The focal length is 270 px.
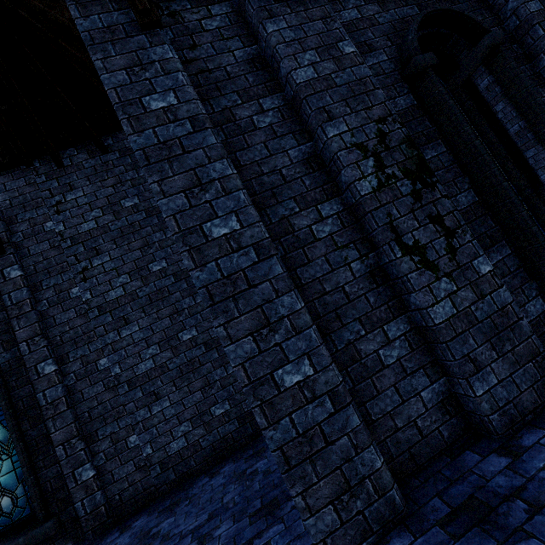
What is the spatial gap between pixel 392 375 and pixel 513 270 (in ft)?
6.64

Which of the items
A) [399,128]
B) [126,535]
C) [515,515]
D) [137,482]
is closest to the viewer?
[515,515]

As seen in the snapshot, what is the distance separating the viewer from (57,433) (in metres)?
4.74

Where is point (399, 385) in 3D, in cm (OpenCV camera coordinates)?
(130, 115, 278)

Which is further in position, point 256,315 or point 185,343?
point 185,343

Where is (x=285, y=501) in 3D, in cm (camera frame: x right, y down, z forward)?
(15, 264, 314)

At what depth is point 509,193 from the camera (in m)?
3.16

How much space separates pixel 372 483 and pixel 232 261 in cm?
224

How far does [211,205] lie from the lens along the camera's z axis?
8.58ft

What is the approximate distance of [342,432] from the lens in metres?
2.34

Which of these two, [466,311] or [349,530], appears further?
[466,311]

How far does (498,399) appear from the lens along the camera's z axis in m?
2.59

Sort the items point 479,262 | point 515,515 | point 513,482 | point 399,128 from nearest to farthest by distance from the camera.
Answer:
point 515,515 → point 513,482 → point 479,262 → point 399,128

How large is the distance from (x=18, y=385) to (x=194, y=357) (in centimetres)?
321

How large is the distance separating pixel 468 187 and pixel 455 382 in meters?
2.37

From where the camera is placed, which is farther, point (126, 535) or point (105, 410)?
point (105, 410)

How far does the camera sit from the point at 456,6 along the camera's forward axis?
4.13m

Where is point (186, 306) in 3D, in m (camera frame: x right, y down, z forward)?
(-1.74, 0.70, 5.55)

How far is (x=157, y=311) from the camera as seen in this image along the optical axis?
17.9 ft

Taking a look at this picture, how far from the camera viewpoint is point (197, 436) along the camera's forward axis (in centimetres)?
508

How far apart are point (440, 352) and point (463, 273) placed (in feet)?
2.80

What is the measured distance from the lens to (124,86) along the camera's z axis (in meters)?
2.76

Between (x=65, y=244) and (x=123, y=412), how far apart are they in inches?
137
